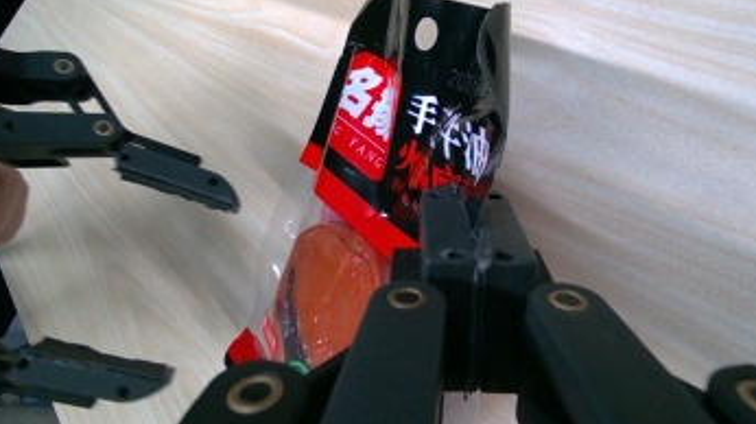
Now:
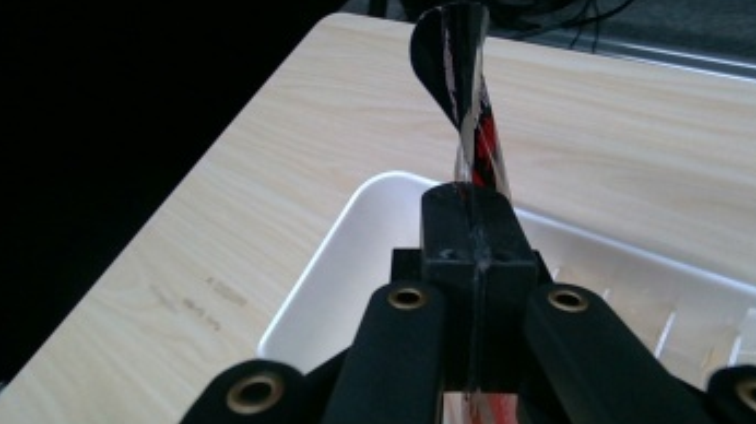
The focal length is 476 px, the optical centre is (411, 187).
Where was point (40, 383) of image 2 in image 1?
[26, 15]
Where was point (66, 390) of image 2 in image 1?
[41, 11]
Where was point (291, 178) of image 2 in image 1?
out of view
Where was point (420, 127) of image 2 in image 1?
out of view
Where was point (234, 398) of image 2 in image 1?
on the gripper
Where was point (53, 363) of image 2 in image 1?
[34, 1]
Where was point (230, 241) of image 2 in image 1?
out of view
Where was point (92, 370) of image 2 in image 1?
out of view
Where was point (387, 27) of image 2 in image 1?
out of view
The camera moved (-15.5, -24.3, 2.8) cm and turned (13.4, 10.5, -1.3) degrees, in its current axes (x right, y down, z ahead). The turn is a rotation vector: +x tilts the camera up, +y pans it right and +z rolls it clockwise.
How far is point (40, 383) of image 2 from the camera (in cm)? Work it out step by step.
Same point in image 1: (26, 15)
Lens distortion: small
Without the rotation = (26, 15) rotated by (-13.4, -10.5, 1.3) degrees = (-108, 103)
Shift in y = 103 - 383 = -280 px
Pixels from centre = 103 - 187 = -84 px
Depth = (focal length * move down - pixels from centre * move ahead) / shift = (476 * (-24.3) - (-84) * 2.8) / (-280) = (-11566.8 - (-235.2)) / (-280) = -11331.6 / (-280) = 40.5 cm
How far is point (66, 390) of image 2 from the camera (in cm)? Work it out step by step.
Same point in image 1: (41, 11)
Lens distortion: small
Without the rotation = (41, 11) rotated by (-13.4, -10.5, 1.3) degrees = (-88, 100)
Shift in y = 100 - 390 = -290 px
Pixels from centre = 100 - 187 = -87 px
Depth = (focal length * move down - pixels from centre * move ahead) / shift = (476 * (-24.3) - (-87) * 2.8) / (-290) = (-11566.8 - (-243.6)) / (-290) = -11323.2 / (-290) = 39.0 cm
